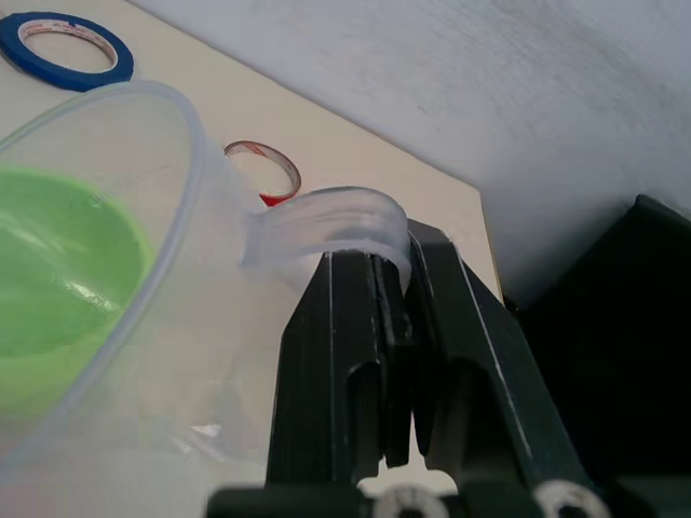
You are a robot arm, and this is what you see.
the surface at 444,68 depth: 57.7 cm
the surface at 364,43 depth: 56.2 cm
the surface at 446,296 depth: 6.4 cm
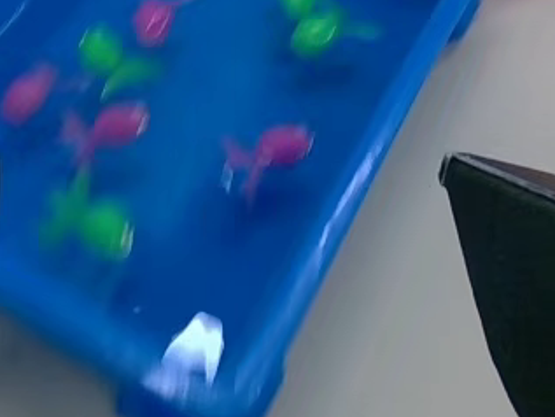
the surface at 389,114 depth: 22.7 cm
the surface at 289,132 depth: 29.1 cm
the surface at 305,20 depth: 33.3 cm
